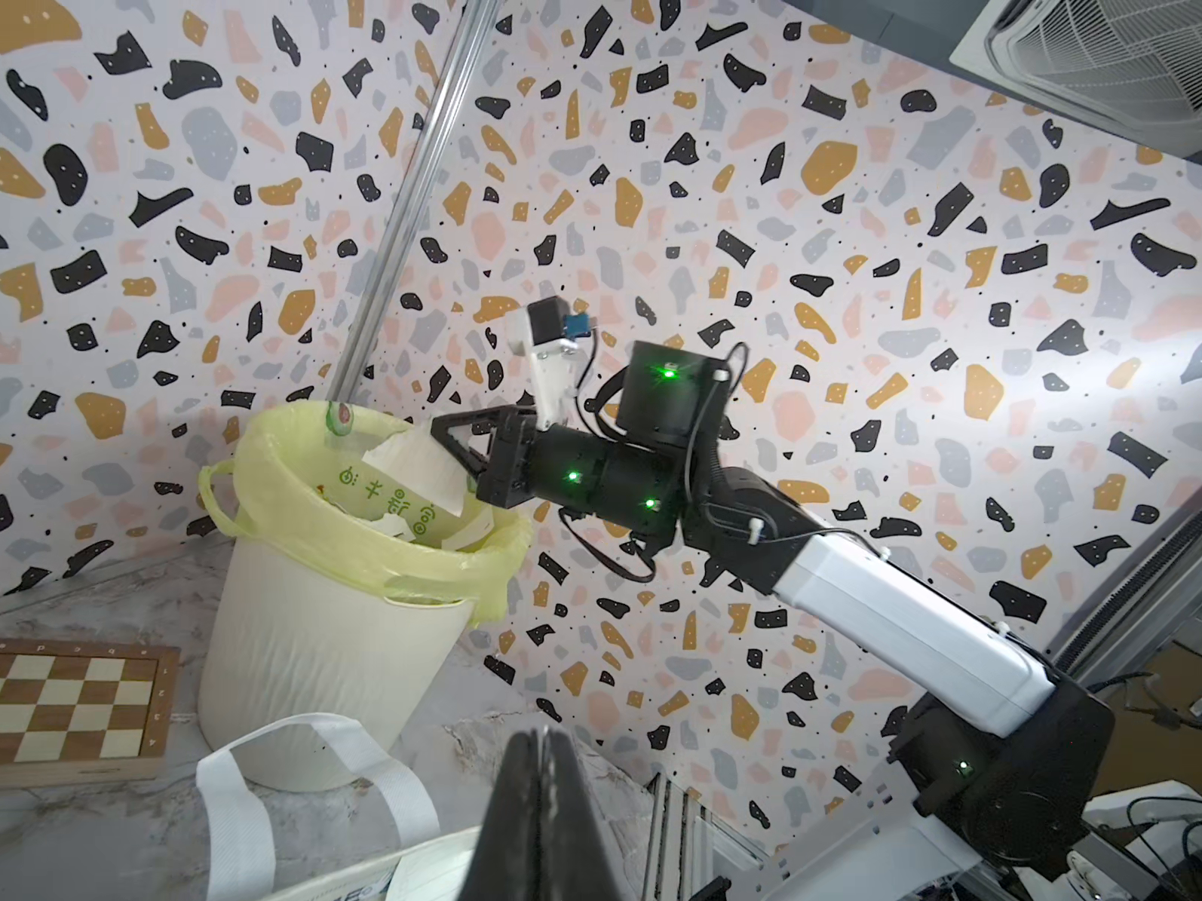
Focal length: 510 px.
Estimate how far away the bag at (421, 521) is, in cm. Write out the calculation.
Actual size ≈ 25.5 cm
Edges: (238, 446), (520, 563)
Size in pixels = √((520 − 238)² + (563 − 446)²) = 305 px
Depth = focal length × actual size / size in pixels = 510 × 25.5 / 305 = 42.6 cm
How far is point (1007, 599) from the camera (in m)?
0.614
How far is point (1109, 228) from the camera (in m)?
0.550
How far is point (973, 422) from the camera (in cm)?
60.7
